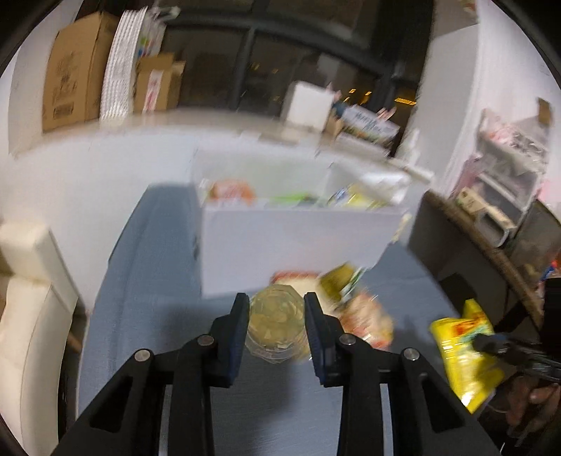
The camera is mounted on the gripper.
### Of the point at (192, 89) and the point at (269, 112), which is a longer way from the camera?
The point at (269, 112) is further.

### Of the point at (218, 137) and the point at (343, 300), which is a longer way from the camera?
The point at (218, 137) is further.

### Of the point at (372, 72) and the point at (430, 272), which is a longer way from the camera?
The point at (430, 272) is further.

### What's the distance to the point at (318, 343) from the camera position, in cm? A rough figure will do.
Roughly 8 cm from the viewpoint.

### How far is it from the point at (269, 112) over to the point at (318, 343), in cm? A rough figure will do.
Approximately 103 cm.

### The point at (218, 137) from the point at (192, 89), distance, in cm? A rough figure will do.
Around 61 cm, point to point.

